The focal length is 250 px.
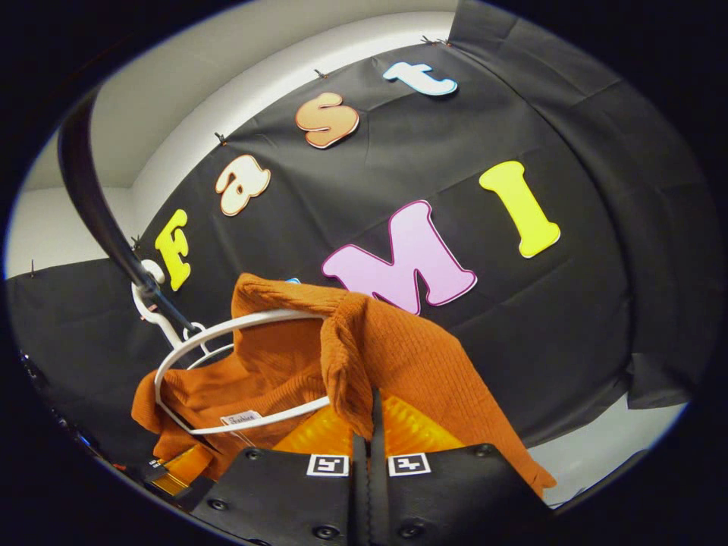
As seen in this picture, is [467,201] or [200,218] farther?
[200,218]

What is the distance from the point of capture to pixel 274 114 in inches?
27.17

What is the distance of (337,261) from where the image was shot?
629 mm

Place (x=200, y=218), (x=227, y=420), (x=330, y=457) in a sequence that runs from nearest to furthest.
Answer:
(x=330, y=457) < (x=227, y=420) < (x=200, y=218)

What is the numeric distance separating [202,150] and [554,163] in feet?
4.671

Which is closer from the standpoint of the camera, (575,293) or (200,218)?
(575,293)

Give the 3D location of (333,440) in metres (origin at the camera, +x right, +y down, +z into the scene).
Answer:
(-0.013, 0.080, 0.079)

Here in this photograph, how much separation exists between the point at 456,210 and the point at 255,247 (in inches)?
23.36

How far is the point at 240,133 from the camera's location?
28.54 inches

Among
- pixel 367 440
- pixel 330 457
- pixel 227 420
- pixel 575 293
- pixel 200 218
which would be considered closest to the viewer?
pixel 330 457

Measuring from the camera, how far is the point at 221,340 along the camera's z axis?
795 millimetres

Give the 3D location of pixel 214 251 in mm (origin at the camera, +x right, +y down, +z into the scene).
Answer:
(-536, -91, 750)

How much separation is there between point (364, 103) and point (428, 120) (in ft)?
0.755

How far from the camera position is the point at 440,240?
0.570 m

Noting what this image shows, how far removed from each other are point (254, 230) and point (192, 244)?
1.123 feet

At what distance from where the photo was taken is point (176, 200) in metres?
0.803

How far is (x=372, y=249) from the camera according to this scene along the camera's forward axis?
1.998ft

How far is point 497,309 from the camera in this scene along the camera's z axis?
21.51 inches

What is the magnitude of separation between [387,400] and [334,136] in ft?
2.557

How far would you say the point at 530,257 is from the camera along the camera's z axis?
1.718 ft

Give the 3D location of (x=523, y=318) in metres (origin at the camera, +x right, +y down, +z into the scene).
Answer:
(0.423, 0.133, 0.534)

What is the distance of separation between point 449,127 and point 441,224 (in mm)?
362

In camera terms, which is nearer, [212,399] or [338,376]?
[338,376]
